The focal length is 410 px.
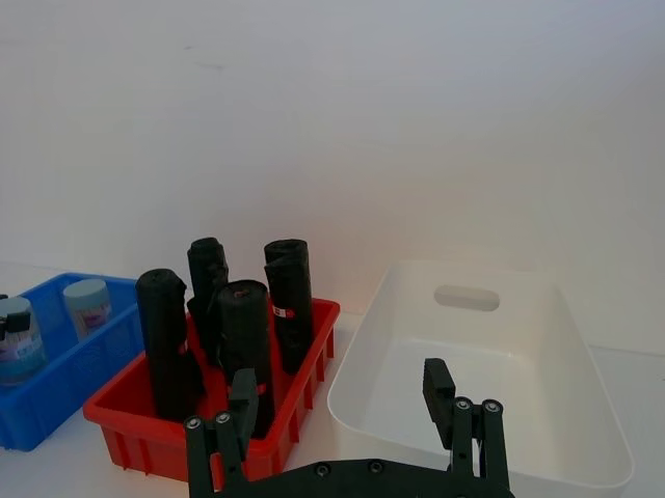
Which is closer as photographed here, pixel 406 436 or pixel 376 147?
pixel 406 436

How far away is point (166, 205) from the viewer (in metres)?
0.651

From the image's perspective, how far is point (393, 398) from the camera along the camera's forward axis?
0.453 metres

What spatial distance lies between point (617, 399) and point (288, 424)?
374 millimetres

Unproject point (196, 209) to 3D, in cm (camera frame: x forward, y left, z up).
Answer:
(63.8, 20.9, 6.3)

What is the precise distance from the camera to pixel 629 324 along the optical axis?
1.700 ft

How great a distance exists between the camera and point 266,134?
1.839ft

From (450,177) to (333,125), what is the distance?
6.48 inches

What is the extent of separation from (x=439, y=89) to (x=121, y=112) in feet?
1.514

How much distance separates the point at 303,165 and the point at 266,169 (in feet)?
0.187

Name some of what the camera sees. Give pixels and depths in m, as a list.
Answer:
- white box [489, 363]: 0.496 m

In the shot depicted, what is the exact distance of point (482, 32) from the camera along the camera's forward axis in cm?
44.5

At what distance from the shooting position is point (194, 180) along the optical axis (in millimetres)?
620

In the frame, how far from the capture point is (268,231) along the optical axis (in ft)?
2.027

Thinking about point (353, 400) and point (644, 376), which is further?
point (644, 376)

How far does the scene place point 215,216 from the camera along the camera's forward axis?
2.078 ft

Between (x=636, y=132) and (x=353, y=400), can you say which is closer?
(x=353, y=400)

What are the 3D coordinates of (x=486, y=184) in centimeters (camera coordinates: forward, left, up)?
(50.3, -19.2, 8.1)
